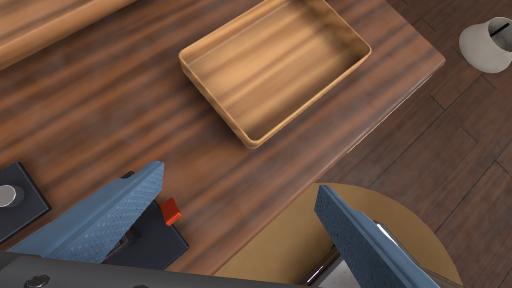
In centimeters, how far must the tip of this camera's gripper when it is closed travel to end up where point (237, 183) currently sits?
24.2

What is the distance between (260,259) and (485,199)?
1278 mm

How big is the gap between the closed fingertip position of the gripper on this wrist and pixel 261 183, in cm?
24.7

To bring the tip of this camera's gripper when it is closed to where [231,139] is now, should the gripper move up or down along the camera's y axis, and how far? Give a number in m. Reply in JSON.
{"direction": "up", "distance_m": 0.044}

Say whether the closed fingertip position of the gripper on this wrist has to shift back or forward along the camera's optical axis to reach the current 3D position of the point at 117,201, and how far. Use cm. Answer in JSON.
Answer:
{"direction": "back", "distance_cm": 8.0}

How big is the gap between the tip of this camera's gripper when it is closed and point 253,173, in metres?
0.247

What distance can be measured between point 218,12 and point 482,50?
1810 mm

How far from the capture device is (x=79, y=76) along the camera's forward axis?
0.461m

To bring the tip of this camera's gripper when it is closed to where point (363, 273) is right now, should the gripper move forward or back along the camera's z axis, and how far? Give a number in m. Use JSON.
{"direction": "back", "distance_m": 0.079}

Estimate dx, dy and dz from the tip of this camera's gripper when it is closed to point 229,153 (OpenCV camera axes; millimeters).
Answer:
(-37, -18, 251)

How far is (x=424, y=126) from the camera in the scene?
1.424m

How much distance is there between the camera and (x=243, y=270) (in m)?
1.114

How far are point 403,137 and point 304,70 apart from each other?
1.147 meters

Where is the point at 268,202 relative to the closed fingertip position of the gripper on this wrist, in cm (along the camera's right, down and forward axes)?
(3.4, 6.9, 23.6)

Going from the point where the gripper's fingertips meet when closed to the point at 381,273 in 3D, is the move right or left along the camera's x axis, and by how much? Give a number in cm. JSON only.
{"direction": "right", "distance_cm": 7.0}

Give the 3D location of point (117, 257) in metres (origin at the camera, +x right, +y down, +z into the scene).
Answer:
(-0.214, 0.176, 0.380)

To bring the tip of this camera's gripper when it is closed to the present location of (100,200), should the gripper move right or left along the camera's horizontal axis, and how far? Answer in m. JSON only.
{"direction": "left", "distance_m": 0.065}

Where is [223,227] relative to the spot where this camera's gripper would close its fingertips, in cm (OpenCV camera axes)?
(-4.4, 10.7, 21.6)

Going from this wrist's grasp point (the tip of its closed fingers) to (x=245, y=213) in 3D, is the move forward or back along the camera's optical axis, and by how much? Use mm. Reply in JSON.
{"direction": "forward", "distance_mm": 226}

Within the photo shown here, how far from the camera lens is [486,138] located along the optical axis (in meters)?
1.451
